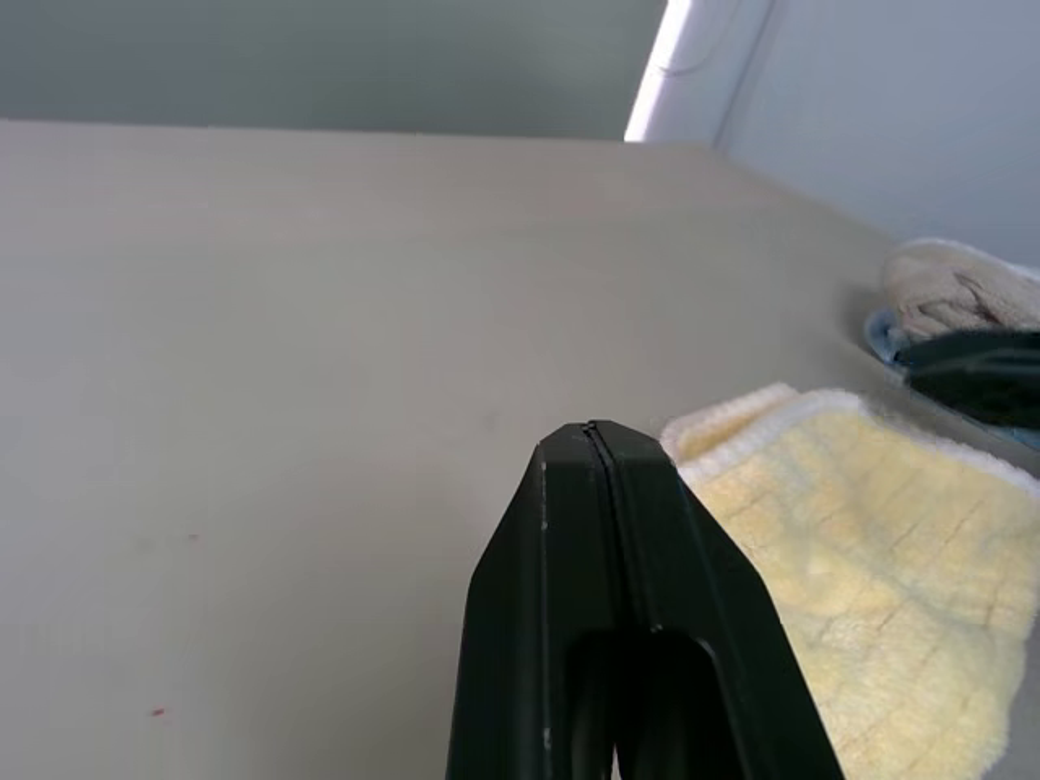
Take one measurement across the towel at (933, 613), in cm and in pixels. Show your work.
True size ~ 13.2 cm
Edges: (810, 391), (1005, 742)
Size in the image = sqrt((1005 - 810)**2 + (742 - 391)**2) = 402 px
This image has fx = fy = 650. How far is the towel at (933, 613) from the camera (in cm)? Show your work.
Depth = focal length * true size / size in the image = 650 * 13.2 / 402 = 21.3 cm
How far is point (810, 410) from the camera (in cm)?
25.9
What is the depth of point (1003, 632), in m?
0.206
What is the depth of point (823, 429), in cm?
25.3
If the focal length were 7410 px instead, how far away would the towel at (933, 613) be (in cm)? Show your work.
Depth = focal length * true size / size in the image = 7410 * 13.2 / 402 = 243.3 cm
